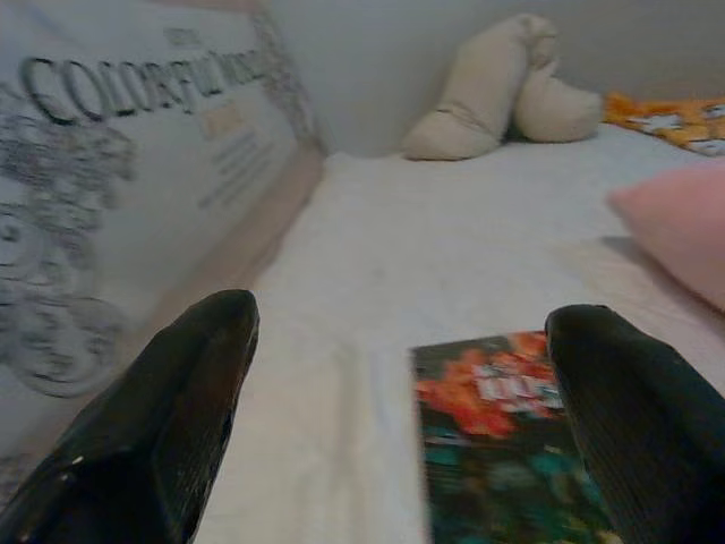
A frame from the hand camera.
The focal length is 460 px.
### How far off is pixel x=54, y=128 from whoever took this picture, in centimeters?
Pixel x=54, y=128 sits about 40.7 cm away.

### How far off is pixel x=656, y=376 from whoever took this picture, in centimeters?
Pixel x=656, y=376 sits about 6.9 cm away.

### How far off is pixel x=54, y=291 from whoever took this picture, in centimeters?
Pixel x=54, y=291 sits about 36.5 cm away.

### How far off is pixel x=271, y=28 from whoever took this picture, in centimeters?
Pixel x=271, y=28 sits about 115.6 cm away.

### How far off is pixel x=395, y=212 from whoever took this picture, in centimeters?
Pixel x=395, y=212 sits about 83.2 cm away.

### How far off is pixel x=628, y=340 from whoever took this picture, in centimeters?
Pixel x=628, y=340 sits about 7.8 cm away.

